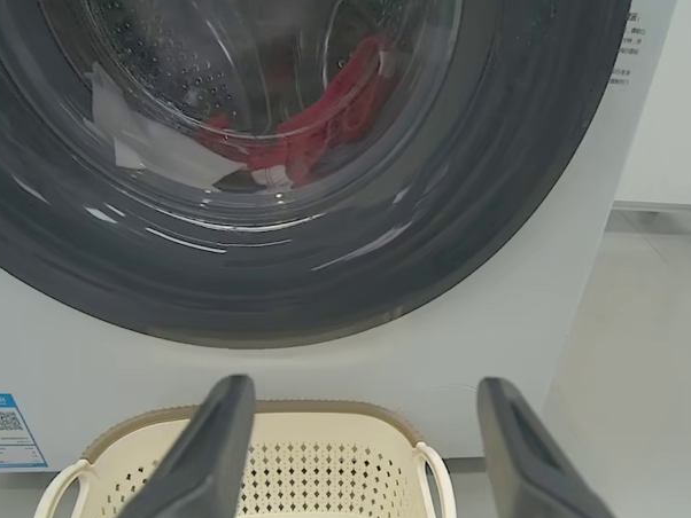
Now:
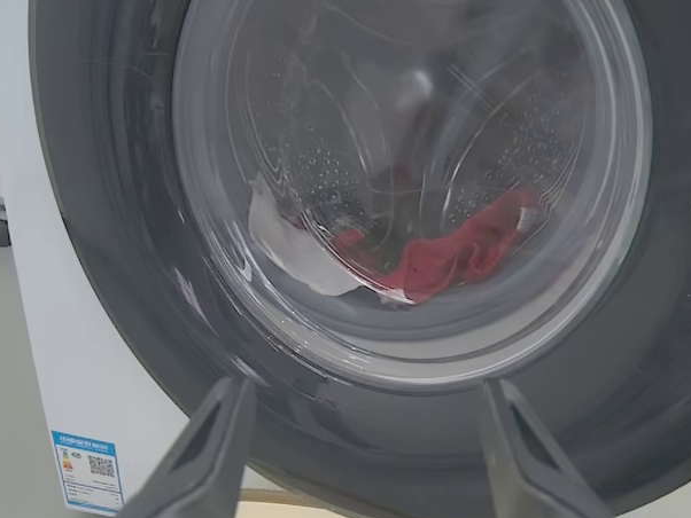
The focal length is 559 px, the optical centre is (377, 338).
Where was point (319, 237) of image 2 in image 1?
[181, 126]
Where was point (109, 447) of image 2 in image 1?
[7, 398]
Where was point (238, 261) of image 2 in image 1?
[99, 166]
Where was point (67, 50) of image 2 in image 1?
out of view
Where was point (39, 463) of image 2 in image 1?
out of view
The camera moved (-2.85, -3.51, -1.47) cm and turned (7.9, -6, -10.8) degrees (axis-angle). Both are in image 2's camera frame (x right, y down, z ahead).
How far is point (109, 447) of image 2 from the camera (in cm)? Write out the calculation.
Same point in image 1: (7, 398)
Lens distortion: small
Corrected for the turn = (7, 398) rotated by (-7.9, 6, 10.8) degrees = (70, 408)
Shift in x = 70 − 109 = -39 px
Pixels from centre = 70 − 377 = -307 px
Depth = (focal length × move right − pixels from centre × move ahead) ÷ shift = (559 × (-2.85) − (-307) × (-1.47)) ÷ (-39) = (-1593.15 − 451.29) ÷ (-39) = -2044.44 ÷ (-39) = 52.4 cm
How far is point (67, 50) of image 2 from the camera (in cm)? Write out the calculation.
Same point in image 1: out of view, so can't triangulate
Estimated depth ≈ 31.0 cm
